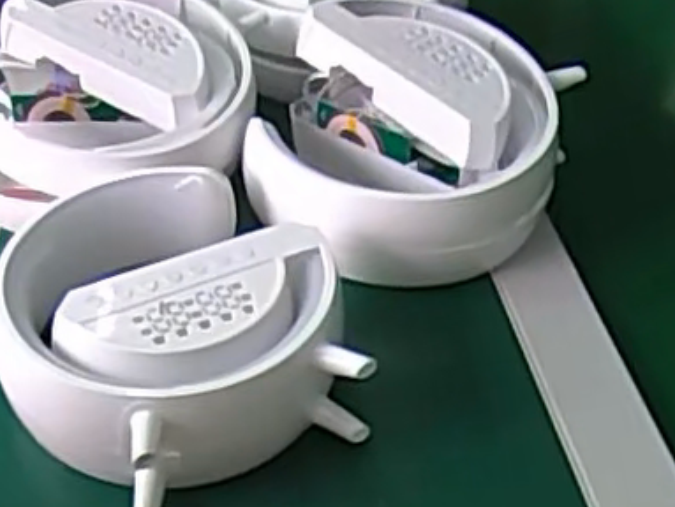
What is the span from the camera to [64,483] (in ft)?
1.499

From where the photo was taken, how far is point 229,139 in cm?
56.1

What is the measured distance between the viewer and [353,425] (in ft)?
1.534

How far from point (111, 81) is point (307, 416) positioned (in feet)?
0.734

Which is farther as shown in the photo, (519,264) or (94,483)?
(519,264)

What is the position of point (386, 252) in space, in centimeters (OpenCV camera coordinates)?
(2.3, -0.1, 52.9)

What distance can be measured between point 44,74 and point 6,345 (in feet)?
0.676

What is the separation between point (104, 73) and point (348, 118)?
13.2 cm

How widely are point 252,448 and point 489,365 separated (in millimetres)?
145

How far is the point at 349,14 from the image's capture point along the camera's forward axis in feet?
1.935

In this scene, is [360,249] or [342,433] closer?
[342,433]

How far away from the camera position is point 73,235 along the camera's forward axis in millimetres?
496

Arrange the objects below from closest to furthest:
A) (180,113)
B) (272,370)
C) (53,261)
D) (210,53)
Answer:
(272,370), (53,261), (180,113), (210,53)

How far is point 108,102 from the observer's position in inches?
23.21

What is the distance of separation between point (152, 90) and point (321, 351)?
19.8 cm

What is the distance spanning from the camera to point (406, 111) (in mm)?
572

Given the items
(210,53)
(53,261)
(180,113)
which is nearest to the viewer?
(53,261)

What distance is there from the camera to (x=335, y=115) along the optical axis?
1.963 ft

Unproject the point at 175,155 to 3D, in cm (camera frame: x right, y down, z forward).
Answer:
(-7.8, -4.7, 53.5)

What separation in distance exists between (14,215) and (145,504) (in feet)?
0.632

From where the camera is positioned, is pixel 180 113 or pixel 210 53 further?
pixel 210 53

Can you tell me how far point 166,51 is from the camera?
1.929 ft

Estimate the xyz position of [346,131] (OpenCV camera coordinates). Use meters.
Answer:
(0.005, -0.065, 0.594)
